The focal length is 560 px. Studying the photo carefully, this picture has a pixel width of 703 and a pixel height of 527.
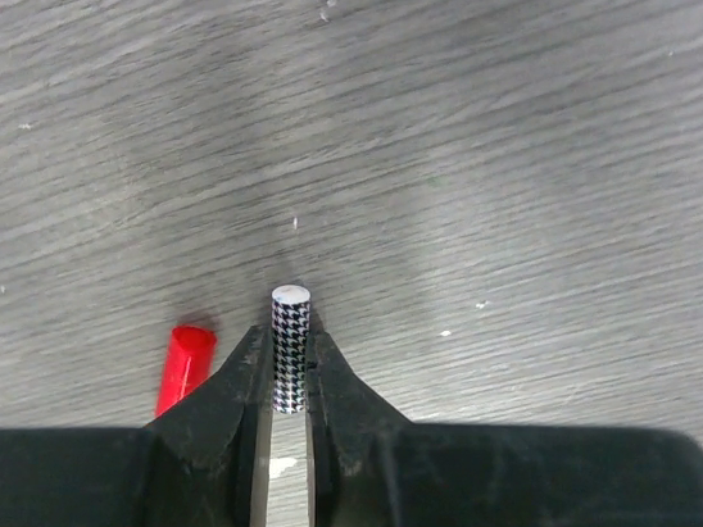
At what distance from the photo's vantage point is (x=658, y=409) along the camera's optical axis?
0.17 metres

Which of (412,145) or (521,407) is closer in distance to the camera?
(412,145)

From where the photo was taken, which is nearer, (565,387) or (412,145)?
(412,145)

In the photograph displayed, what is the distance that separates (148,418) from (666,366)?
0.488 ft

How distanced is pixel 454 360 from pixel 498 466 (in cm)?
12.6

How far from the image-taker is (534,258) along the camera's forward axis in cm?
14.3

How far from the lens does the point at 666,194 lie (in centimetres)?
13.8

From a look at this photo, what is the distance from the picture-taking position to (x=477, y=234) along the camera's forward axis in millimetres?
139

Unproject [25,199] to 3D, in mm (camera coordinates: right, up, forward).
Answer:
(-79, 16, 127)

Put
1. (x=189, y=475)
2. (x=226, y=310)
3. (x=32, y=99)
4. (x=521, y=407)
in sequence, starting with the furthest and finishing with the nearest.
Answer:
1. (x=521, y=407)
2. (x=226, y=310)
3. (x=32, y=99)
4. (x=189, y=475)

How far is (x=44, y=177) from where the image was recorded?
125 millimetres

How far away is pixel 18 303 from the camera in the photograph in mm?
140

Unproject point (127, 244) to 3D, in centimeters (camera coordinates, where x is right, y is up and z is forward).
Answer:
(-5.6, 0.5, 13.4)

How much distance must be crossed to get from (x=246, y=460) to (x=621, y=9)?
0.11 metres

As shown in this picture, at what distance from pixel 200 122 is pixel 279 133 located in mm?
18

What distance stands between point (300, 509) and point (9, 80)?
0.15 meters

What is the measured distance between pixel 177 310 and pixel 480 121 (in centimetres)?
8.8

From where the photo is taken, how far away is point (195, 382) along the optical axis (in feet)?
0.47

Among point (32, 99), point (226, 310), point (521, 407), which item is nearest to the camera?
point (32, 99)

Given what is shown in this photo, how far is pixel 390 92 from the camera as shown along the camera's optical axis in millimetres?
123

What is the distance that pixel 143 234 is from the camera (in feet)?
0.44

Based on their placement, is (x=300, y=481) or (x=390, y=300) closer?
(x=390, y=300)

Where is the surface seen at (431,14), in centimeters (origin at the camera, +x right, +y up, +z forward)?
(1.6, 5.1, 11.6)
